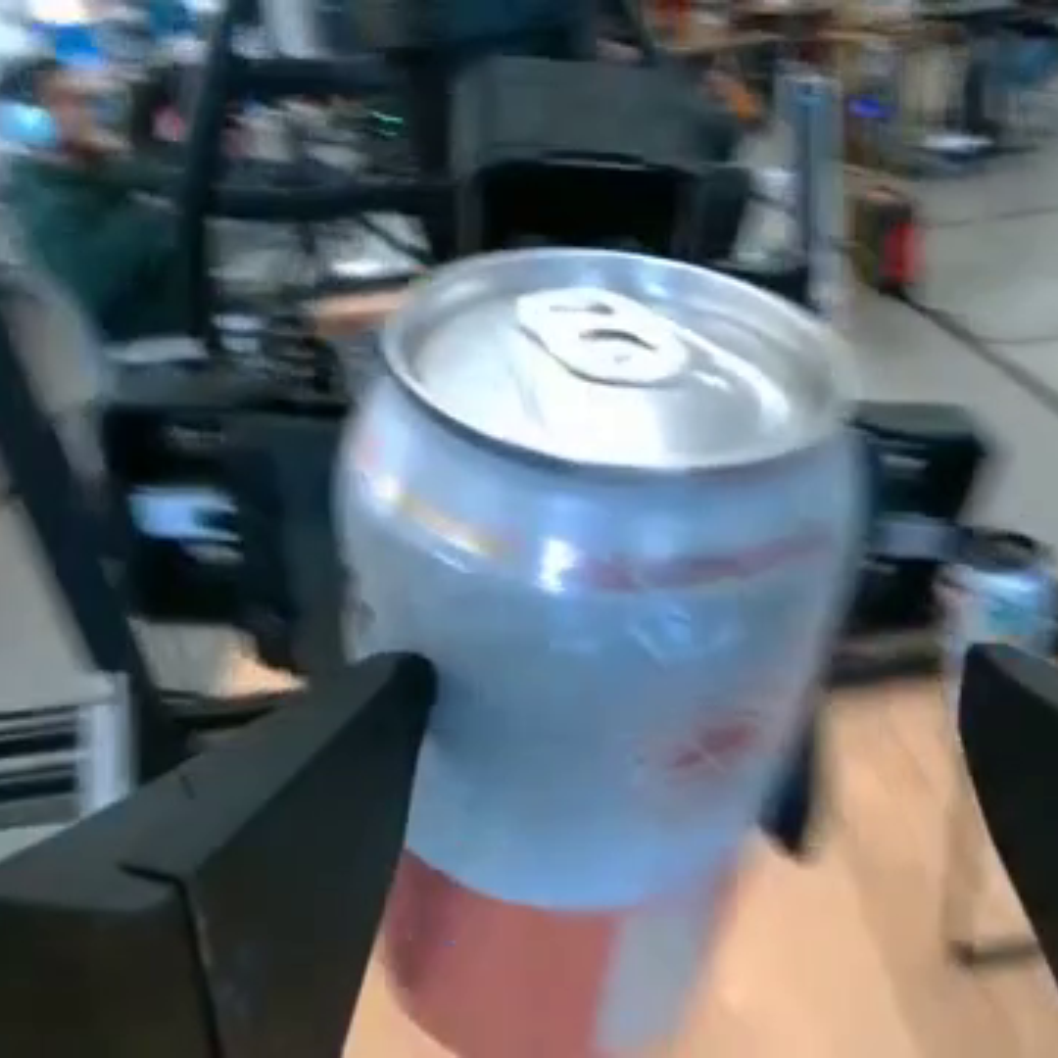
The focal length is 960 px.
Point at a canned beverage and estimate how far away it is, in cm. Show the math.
Location: (997, 577)
Opposite edges: (950, 615), (1053, 615)
Size in the image = 1053 - 950 = 103 px
Physical size ≈ 6.0 cm
Distance from the camera = focal length × physical size / size in the image = 960 × 6.0 / 103 = 55.9 cm
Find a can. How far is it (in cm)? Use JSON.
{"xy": [601, 471], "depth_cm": 10.1}
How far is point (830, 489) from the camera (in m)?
0.111
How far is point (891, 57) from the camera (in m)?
4.447
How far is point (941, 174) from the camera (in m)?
5.152
